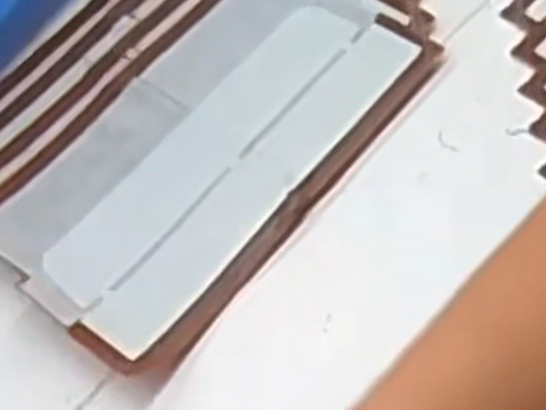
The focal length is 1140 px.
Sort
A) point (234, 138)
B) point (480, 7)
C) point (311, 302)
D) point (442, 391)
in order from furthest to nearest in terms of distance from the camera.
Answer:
point (480, 7) > point (234, 138) > point (311, 302) > point (442, 391)

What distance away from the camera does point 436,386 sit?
0.34m

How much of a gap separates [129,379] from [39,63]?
201 mm

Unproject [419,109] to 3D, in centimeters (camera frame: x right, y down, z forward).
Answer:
(7.6, -5.0, 59.2)

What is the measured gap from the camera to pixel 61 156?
1.863 ft

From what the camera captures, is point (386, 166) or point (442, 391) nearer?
point (442, 391)

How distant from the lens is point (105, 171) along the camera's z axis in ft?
1.85

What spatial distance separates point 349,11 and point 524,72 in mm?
100

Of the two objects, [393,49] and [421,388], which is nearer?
[421,388]

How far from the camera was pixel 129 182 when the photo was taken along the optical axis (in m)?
0.56

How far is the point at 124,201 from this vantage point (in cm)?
55.2

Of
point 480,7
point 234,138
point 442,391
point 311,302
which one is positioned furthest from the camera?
point 480,7

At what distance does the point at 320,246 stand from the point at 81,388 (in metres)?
0.13

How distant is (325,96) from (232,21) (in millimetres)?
72

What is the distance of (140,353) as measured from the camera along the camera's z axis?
50.6 cm

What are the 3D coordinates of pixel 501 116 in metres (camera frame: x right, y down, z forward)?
(0.118, -0.046, 0.594)

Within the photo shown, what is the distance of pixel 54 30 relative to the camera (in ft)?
2.08

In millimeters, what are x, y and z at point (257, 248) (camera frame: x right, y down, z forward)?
(-7, 21, 542)

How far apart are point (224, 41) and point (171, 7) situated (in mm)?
38

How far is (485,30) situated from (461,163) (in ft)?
0.31

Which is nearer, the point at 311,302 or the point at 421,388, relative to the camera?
the point at 421,388

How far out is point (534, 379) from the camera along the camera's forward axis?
0.33m

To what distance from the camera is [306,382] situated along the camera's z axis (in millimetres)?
506
